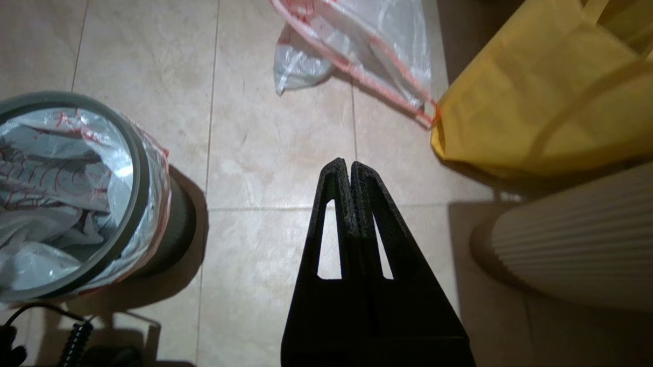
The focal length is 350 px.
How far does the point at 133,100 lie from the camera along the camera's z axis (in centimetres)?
74.2

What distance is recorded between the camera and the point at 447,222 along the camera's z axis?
27.29 inches

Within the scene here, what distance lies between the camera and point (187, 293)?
2.100 feet

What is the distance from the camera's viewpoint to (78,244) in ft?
1.92

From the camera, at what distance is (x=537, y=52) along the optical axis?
455mm

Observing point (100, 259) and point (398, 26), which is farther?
point (398, 26)

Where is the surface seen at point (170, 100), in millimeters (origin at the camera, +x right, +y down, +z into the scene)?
(-337, -178, 744)

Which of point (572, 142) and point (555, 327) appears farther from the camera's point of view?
point (555, 327)

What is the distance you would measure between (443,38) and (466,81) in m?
0.25

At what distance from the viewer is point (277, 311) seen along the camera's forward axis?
0.64 meters

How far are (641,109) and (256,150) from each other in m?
0.60

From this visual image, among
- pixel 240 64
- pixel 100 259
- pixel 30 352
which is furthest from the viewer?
pixel 240 64

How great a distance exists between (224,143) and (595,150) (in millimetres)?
629

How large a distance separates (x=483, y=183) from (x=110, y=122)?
0.66 meters

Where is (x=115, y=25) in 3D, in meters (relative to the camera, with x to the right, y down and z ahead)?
(-0.487, -0.365, 0.793)

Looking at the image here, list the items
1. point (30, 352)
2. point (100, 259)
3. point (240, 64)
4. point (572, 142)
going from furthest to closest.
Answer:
point (240, 64), point (30, 352), point (572, 142), point (100, 259)

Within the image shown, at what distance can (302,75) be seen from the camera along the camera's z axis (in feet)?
2.41

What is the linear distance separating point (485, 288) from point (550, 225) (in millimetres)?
237

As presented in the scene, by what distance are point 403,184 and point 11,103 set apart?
629mm

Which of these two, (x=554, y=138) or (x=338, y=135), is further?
(x=338, y=135)

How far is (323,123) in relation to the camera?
2.440 feet

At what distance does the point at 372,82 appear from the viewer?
72.7cm

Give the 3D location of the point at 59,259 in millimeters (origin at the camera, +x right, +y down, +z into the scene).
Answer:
(-325, 92, 414)
